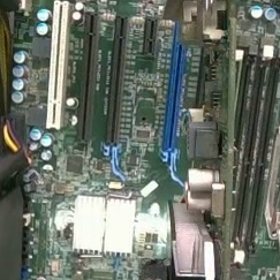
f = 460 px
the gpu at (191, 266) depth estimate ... 120 millimeters.
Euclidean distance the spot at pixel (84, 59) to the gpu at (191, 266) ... 225 millimeters.
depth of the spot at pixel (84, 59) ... 319 millimeters.
